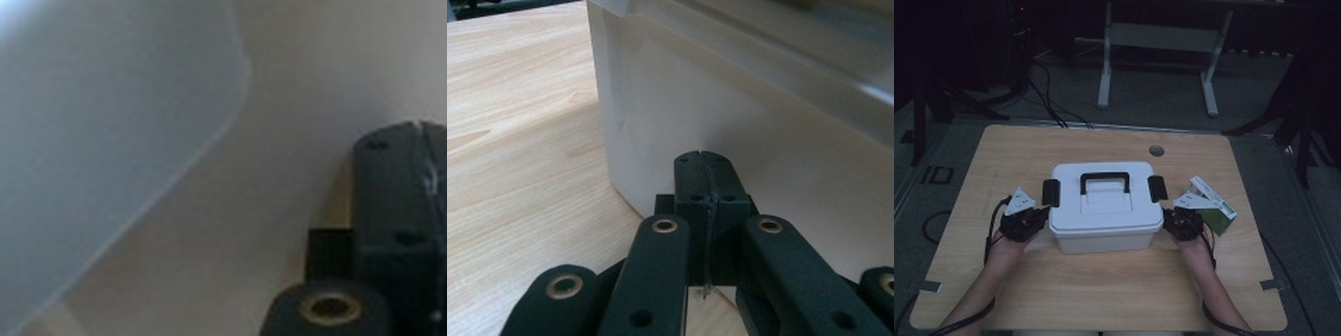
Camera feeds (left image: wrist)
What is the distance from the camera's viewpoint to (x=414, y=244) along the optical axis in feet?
0.255

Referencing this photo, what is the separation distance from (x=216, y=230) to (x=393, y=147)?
0.092 ft

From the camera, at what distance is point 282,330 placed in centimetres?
6.8

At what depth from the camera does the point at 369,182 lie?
88 millimetres

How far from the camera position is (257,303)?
94 millimetres

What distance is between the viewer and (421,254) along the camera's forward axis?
0.074 meters

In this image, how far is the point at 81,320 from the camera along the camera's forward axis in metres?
0.073

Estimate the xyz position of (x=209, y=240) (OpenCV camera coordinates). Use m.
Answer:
(-0.001, 0.008, 0.082)

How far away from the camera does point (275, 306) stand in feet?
0.233

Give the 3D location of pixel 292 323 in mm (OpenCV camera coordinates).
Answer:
(6, 14, 68)

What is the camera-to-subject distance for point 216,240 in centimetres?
8.3

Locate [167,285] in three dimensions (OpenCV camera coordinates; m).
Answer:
(-0.005, 0.012, 0.080)

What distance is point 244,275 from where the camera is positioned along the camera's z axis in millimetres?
89

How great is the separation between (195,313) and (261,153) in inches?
0.76

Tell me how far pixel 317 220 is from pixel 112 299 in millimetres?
32

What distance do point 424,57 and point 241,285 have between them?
0.146 ft
